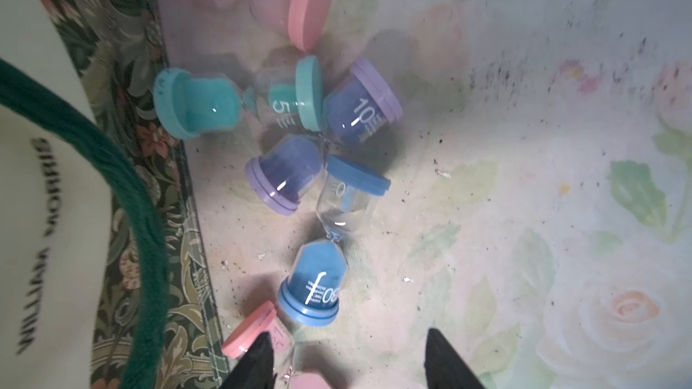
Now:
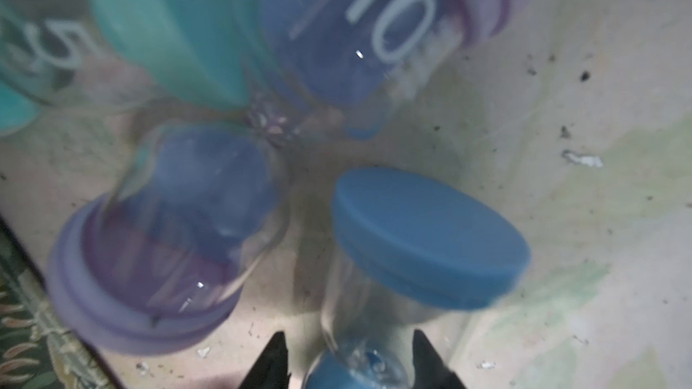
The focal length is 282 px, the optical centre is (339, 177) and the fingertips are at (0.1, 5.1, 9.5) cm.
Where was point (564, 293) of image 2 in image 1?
[441, 239]
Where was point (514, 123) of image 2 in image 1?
[415, 155]
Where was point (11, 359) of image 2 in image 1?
[166, 243]
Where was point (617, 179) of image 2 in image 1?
[458, 184]
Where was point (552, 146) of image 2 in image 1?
[431, 166]
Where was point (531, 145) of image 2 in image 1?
[422, 165]
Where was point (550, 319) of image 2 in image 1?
[436, 253]
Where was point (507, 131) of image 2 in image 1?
[413, 158]
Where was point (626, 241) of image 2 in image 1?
[465, 214]
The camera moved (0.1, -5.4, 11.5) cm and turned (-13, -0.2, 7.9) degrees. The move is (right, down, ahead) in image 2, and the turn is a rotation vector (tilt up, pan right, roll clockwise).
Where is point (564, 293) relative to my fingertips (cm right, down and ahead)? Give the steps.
Match in image 1: (441, 239)
Lens distortion: small
With the camera's turn undone = (441, 239) rotated by (13, 0.2, -7.9) degrees = (443, 160)
Parallax in y = 160 − 293 = -133 px
Pixels from centre = 160 − 177 = -17 px
Depth = (focal length × move down − pixels from centre × move ahead) / parallax = (282 × (-5.4) − (-17) × 11.5) / (-133) = (-1522.8 − (-195.5)) / (-133) = -1327.3 / (-133) = 10.0 cm
Right of the camera ≈ 8.0 cm
Down from the camera ≈ 3.8 cm
From the fingertips = (right, down, depth) − fingertips = (8.0, 3.8, 10.0) − (0.1, 5.1, 9.5) = (7.9, -1.3, 0.5) cm
If I closed now, would that point be between the fingertips? no
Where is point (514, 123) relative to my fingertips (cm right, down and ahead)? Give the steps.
Match in image 1: (415, 155)
Lens distortion: small
With the camera's turn undone = (415, 155) rotated by (13, 0.2, -7.9) degrees = (411, 77)
Parallax in x = 411 − 514 = -103 px
Pixels from centre = 411 − 339 = 72 px
Depth = (focal length × move right − pixels from centre × move ahead) / parallax = (282 × 0.1 − 72 × 11.5) / (-103) = (28.2 − 828) / (-103) = -799.8 / (-103) = 7.8 cm
Right of the camera = (x − centre x) × depth / focal length = (514 − 339) × 7.8 / 282 = 4.8 cm
Down from the camera = (y − centre y) × depth / focal length = (123 − 177) × 7.8 / 282 = -1.5 cm
From the fingertips = (right, down, depth) − fingertips = (4.8, -1.5, 7.8) − (0.1, 5.1, 9.5) = (4.7, -6.6, -1.7) cm
If I closed now, would that point be between the fingertips? no
